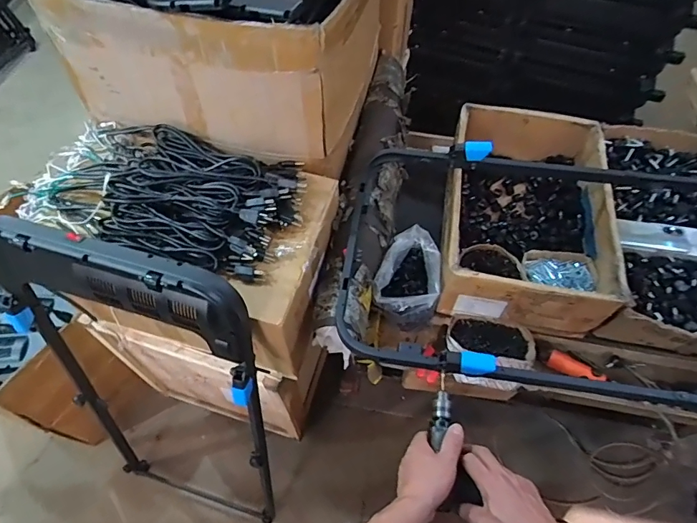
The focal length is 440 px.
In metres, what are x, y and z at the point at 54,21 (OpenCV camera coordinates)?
(-0.525, -0.429, 0.784)

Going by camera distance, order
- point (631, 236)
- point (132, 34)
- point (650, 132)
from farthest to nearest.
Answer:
point (650, 132)
point (631, 236)
point (132, 34)

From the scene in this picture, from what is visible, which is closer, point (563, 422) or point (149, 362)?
point (149, 362)

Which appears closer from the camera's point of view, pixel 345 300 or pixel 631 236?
pixel 345 300

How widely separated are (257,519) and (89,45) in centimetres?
132.4

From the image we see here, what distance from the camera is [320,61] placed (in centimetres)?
74.1

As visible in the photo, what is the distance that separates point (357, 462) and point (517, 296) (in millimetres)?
849

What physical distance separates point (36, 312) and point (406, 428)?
1197 millimetres

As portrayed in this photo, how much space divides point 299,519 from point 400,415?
469mm

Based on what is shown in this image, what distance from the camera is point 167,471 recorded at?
139.7 cm

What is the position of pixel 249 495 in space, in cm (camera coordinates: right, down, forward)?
(-32.9, 77.6, 145.2)

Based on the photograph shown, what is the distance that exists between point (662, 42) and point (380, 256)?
144.2cm

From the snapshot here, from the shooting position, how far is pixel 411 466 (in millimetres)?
626

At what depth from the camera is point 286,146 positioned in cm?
89.7

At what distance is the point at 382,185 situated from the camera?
0.987 m

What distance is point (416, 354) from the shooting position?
0.734 meters

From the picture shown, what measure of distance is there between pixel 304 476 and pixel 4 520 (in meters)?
0.935

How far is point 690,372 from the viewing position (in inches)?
37.64

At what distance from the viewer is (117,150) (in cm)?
91.8

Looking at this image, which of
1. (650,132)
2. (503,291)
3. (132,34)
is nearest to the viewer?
(132,34)

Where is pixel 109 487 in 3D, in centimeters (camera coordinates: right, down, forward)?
(-76.7, 72.4, 139.0)

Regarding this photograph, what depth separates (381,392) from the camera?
1.573 metres
